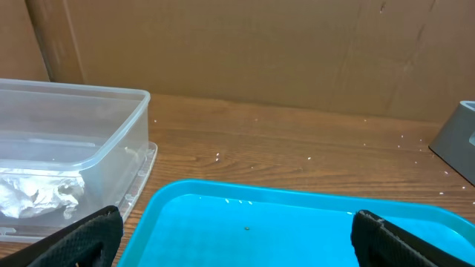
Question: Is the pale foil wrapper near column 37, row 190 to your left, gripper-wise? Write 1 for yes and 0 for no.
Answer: 1

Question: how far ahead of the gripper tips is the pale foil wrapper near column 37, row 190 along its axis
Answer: Approximately 126 mm.

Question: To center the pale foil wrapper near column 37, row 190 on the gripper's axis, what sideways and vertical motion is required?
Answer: Left 209 mm; down 89 mm.

